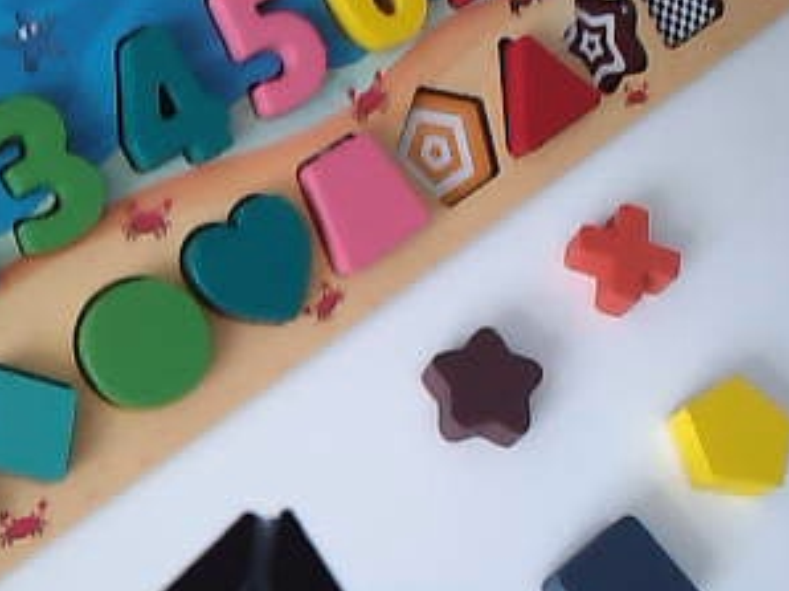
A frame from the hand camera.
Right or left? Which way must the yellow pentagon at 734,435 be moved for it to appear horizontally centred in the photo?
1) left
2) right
1)
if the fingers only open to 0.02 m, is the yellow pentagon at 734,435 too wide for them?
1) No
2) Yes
2)
